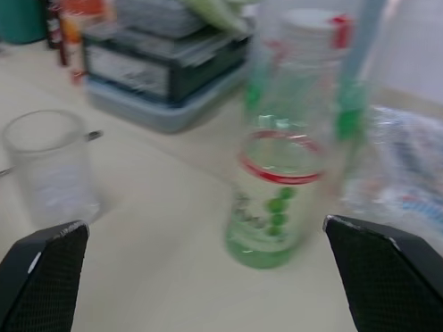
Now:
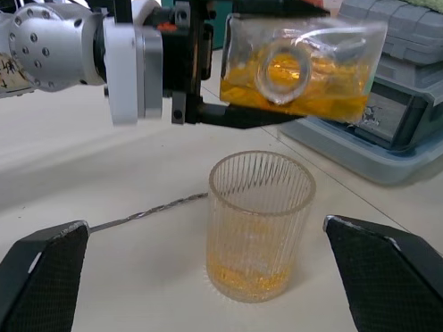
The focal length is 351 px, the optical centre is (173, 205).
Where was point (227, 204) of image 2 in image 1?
[13, 151]
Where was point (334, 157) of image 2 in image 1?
[132, 118]
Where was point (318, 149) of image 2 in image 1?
[120, 114]
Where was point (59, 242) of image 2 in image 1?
on the gripper
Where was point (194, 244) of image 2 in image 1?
[17, 203]
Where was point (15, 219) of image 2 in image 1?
out of view
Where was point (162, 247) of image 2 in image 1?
out of view
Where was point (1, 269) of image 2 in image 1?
on the gripper
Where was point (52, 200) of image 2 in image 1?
out of view
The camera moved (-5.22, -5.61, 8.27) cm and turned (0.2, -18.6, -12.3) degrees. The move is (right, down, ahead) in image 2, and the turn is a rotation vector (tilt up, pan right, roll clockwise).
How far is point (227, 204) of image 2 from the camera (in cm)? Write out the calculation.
Match in image 1: (13, 151)
Lens distortion: small
Without the rotation = (13, 151) rotated by (-0.2, 18.6, 12.3) degrees = (149, 138)
Shift in x = 149 - 227 = -78 px
Pixels from centre = 149 - 173 = -24 px
Depth = (focal length * move right - pixels from centre * move ahead) / shift = (351 * (-5.22) - (-24) * 8.27) / (-78) = (-1832.22 - (-198.48)) / (-78) = -1633.74 / (-78) = 20.9 cm
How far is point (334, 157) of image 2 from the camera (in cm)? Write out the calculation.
Match in image 1: (132, 118)
Lens distortion: small
Without the rotation = (132, 118) rotated by (-0.2, 18.6, 12.3) degrees = (266, 123)
Shift in x = 266 - 334 = -68 px
Pixels from centre = 266 - 173 = 93 px
Depth = (focal length * move right - pixels from centre * move ahead) / shift = (351 * (-5.22) - 93 * 8.27) / (-68) = (-1832.22 - 769.11) / (-68) = -2601.33 / (-68) = 38.3 cm
